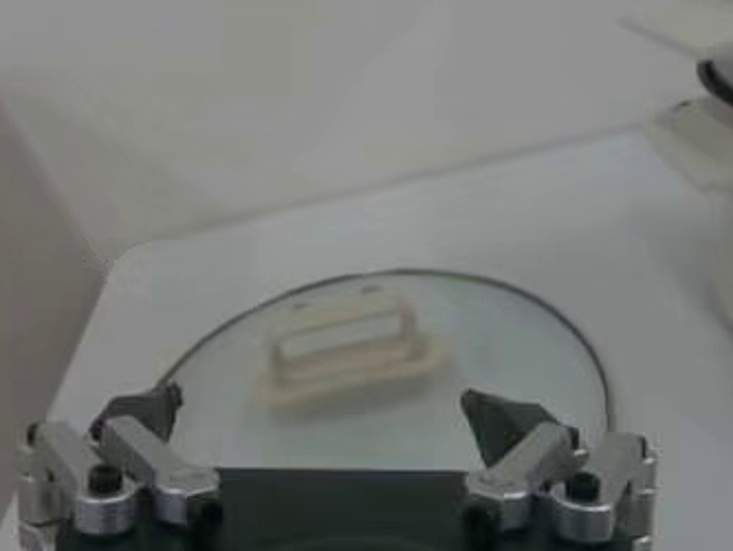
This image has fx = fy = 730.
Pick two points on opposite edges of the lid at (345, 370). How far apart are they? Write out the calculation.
Actual size ≈ 27.2 cm
Endpoints: (172, 370), (602, 370)
Apparent size = 602 − 172 = 430 px
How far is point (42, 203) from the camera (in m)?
0.69
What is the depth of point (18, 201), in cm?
69.0
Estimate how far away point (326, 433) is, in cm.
40.9
